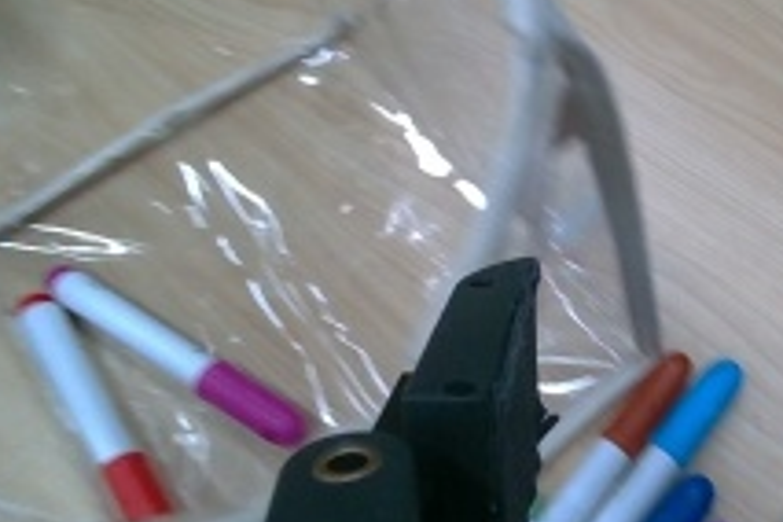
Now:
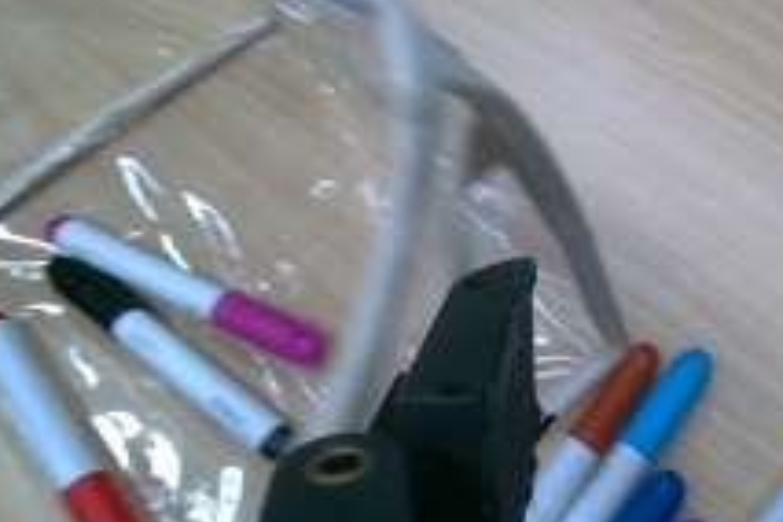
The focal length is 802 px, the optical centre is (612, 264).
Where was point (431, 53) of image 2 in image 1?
[545, 5]
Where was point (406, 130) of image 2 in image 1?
[524, 67]
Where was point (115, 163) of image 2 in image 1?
[171, 163]
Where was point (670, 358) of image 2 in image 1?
[702, 368]
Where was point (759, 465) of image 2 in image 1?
out of view
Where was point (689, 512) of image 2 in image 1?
[717, 517]
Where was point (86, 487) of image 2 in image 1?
[122, 466]
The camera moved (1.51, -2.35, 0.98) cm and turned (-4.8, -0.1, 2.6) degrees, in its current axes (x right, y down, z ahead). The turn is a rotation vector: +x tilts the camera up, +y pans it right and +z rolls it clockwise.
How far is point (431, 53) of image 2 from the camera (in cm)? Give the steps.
Same point in image 1: (545, 5)
Lens distortion: small
Without the rotation = (545, 5) rotated by (4.8, 0.1, -2.6) degrees = (531, -68)
Disparity in y = -68 - 53 = -121 px
Pixels from centre = -68 - 264 = -332 px
Depth = (focal length * move down - pixels from centre * move ahead) / disparity = (802 * (-2.35) - (-332) * 0.98) / (-121) = (-1884.7 - (-325.36)) / (-121) = -1559.34 / (-121) = 12.9 cm
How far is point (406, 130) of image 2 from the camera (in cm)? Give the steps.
Same point in image 1: (524, 67)
Lens distortion: small
Without the rotation = (524, 67) rotated by (4.8, 0.1, -2.6) degrees = (513, -2)
Disparity in y = -2 - 130 = -132 px
Pixels from centre = -2 - 264 = -266 px
Depth = (focal length * move down - pixels from centre * move ahead) / disparity = (802 * (-2.35) - (-266) * 0.98) / (-132) = (-1884.7 - (-260.68)) / (-132) = -1624.02 / (-132) = 12.3 cm
